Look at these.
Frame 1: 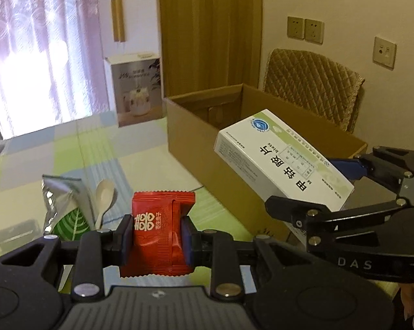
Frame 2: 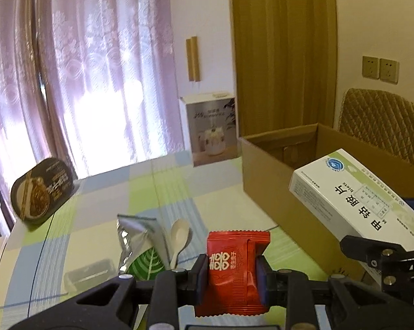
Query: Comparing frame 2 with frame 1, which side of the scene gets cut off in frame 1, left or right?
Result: left
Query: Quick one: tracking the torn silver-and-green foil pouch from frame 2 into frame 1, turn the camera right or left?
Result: left
